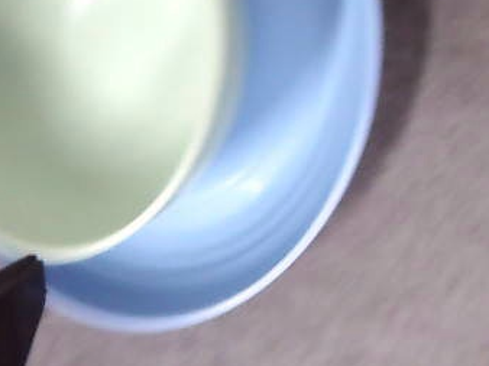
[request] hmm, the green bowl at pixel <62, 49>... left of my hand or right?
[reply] Left
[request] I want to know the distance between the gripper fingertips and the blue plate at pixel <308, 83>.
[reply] Approx. 127 mm
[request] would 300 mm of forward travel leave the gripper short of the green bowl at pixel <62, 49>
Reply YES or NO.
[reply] NO
